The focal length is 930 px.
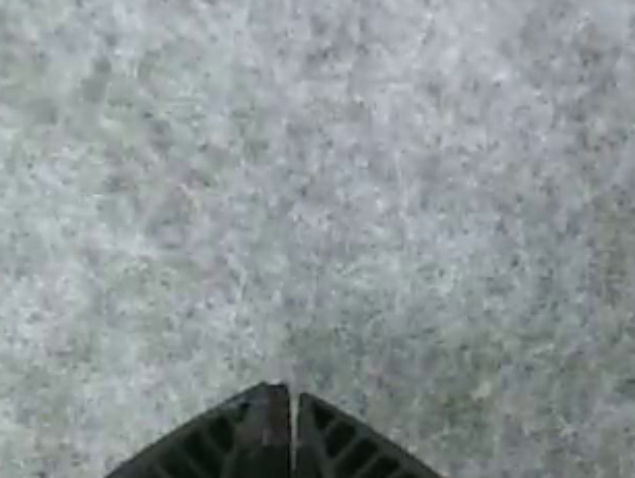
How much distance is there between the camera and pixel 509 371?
136 millimetres

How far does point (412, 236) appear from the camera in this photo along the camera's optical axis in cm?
13.8

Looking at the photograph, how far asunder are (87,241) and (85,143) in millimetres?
14

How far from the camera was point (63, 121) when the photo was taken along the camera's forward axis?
0.456 ft

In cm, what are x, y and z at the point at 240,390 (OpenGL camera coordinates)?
(-1.1, -2.2, -13.6)

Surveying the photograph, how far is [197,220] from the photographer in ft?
0.453

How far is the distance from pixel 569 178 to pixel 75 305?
7.5cm

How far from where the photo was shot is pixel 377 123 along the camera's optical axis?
140 millimetres

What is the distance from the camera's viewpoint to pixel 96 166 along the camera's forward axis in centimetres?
13.8

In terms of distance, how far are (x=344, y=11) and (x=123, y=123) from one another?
0.121 feet

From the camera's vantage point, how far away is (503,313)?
0.137 meters

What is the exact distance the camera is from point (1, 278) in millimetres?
137

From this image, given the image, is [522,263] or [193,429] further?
[522,263]

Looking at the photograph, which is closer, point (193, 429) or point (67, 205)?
point (193, 429)

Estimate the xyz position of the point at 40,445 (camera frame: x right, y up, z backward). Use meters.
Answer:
(-0.040, -0.030, -0.135)

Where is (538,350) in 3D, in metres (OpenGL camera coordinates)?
(0.033, -0.017, -0.137)

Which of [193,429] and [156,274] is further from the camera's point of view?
[156,274]

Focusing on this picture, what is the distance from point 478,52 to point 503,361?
0.152 ft

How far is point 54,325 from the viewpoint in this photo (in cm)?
13.6

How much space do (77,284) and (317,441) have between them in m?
0.045

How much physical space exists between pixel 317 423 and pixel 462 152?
0.154ft
